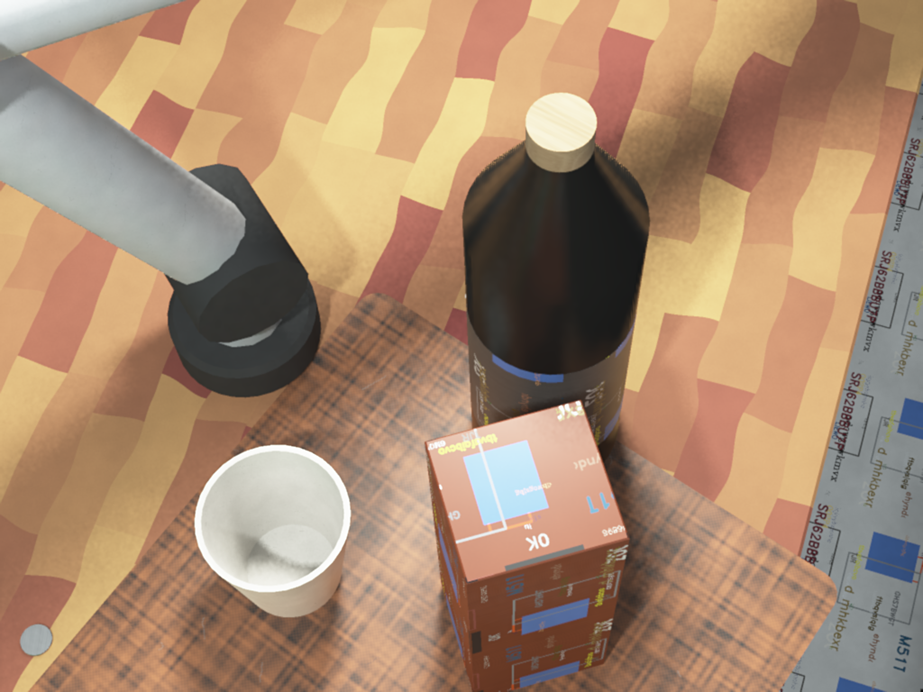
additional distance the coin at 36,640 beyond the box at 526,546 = 197 millimeters.
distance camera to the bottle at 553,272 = 706 millimeters.
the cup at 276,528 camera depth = 911 millimeters.
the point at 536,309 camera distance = 724 millimeters.
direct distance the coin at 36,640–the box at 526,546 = 343 millimeters.
